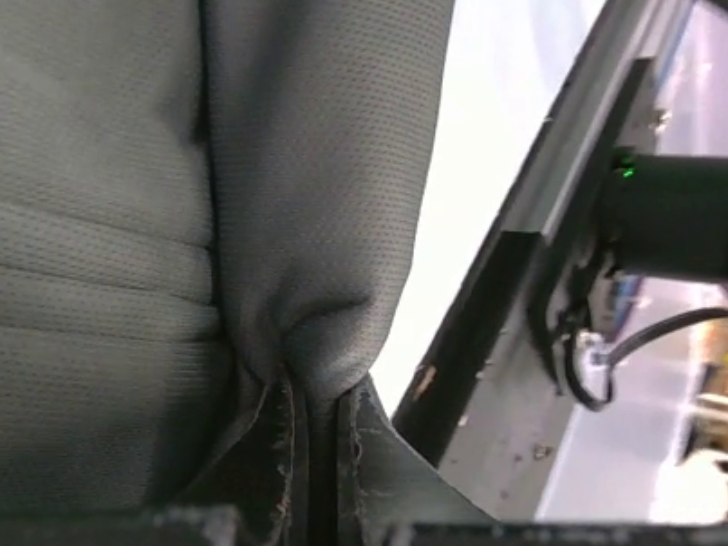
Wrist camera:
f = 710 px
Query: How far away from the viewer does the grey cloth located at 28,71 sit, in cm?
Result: Around 10.7 cm.
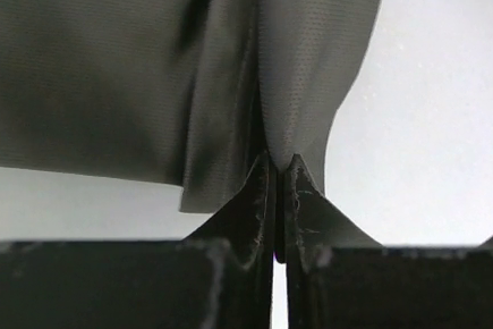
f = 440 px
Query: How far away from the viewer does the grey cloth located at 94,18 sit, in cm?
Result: Around 13.2 cm.
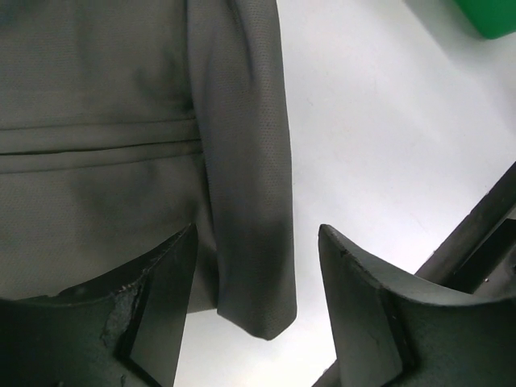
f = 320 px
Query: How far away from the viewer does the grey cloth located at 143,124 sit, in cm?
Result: Around 16.5 cm.
